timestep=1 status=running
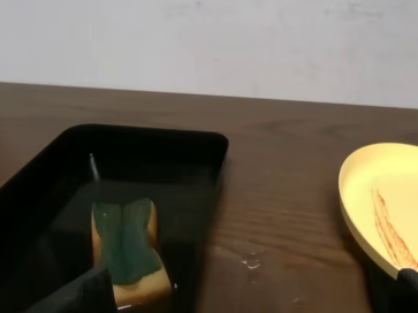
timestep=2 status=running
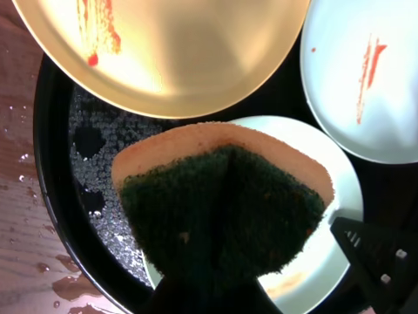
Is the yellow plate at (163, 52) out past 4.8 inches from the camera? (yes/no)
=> Yes
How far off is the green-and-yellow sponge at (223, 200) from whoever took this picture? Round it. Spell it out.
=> Three inches
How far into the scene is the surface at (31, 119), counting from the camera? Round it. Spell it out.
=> Eight inches
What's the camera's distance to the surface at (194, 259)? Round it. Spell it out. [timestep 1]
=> Twelve inches
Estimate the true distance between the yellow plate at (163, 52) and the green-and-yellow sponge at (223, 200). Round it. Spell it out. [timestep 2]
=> Six inches
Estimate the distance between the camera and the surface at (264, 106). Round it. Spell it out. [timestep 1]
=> Twenty-three inches
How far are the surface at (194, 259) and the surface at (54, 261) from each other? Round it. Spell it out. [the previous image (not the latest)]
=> Four inches
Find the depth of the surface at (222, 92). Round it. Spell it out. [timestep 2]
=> Eight inches
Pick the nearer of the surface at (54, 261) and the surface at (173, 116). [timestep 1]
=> The surface at (54, 261)
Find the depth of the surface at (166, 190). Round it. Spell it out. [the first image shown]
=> Sixteen inches
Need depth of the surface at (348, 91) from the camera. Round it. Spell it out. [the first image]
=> Twenty-three inches
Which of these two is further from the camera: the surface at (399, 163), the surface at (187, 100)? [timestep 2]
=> The surface at (399, 163)
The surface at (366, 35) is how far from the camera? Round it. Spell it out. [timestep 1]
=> Twenty-one inches
